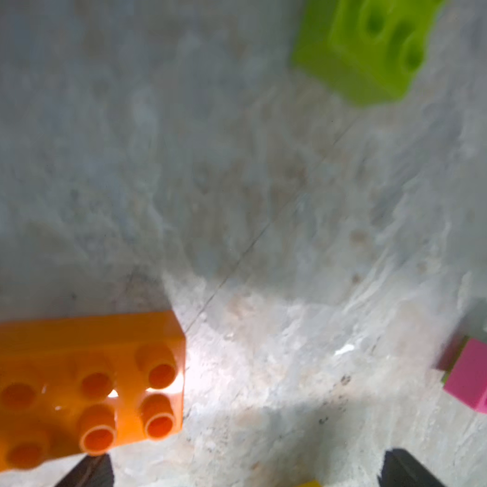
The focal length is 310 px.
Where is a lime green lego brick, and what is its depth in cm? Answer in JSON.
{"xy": [362, 39], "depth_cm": 8.3}
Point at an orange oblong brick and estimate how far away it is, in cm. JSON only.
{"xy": [6, 395], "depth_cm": 7.4}
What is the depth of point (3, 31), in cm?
6.9
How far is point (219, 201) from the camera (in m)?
0.101
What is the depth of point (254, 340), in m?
0.126
